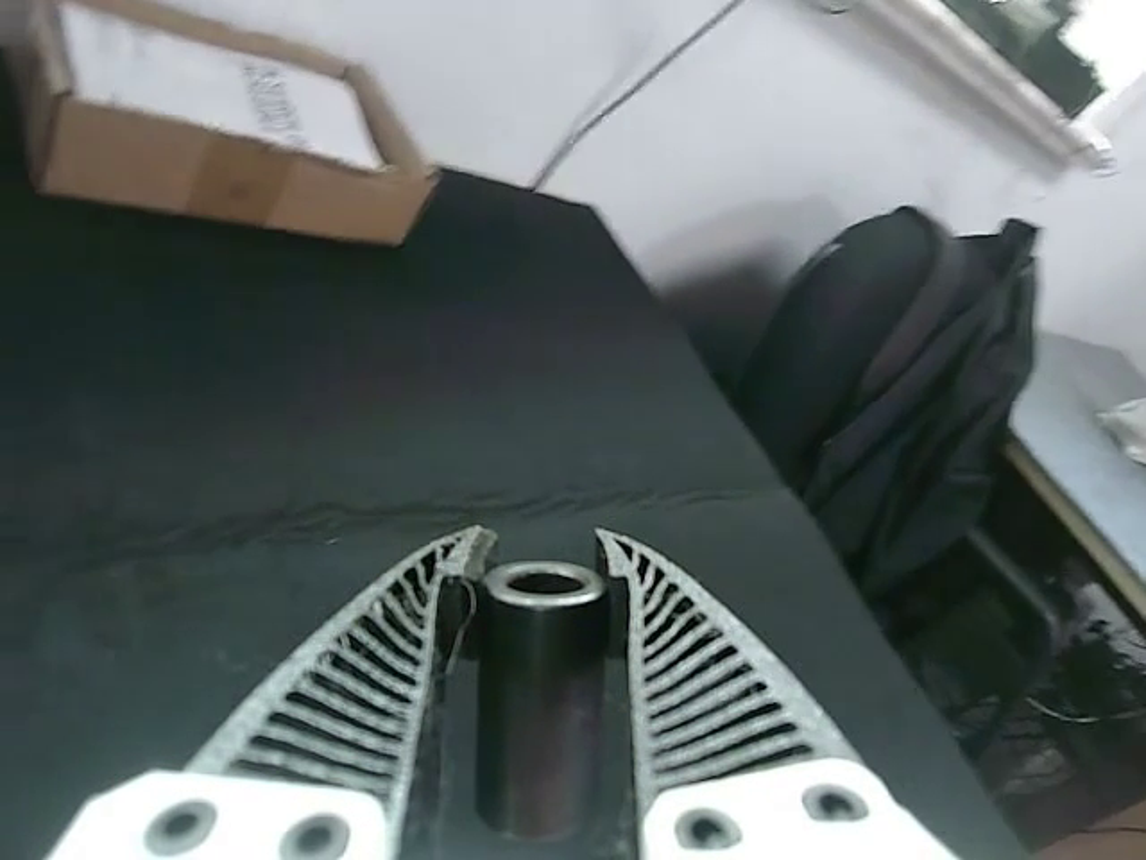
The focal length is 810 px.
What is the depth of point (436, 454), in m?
0.40
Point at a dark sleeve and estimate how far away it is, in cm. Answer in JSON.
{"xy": [539, 717], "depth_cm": 11.8}
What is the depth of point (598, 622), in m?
0.12
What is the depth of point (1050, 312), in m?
1.44
